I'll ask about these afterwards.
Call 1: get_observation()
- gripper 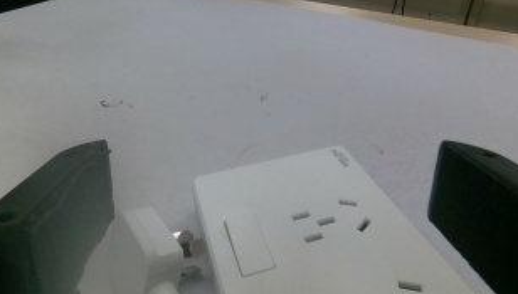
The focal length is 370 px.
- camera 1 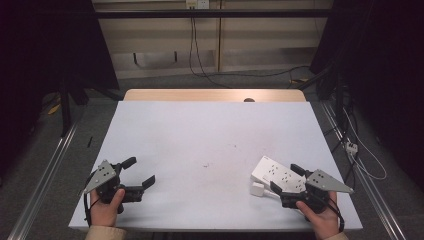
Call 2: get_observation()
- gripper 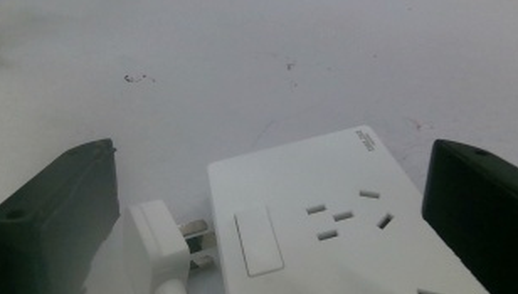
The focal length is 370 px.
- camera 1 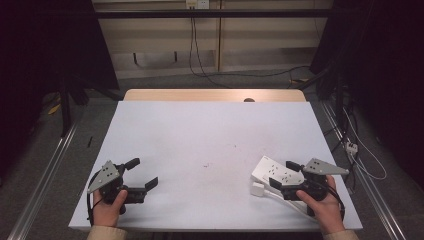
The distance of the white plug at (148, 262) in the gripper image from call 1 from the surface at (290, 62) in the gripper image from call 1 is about 26 centimeters.
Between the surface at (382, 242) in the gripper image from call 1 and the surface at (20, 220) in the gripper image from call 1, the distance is 13 centimeters.
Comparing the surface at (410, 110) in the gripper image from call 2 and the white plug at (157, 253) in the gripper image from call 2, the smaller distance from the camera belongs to the white plug at (157, 253) in the gripper image from call 2.
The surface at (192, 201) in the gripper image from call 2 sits 19 centimeters from the camera.
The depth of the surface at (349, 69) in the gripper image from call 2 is 26 centimeters.
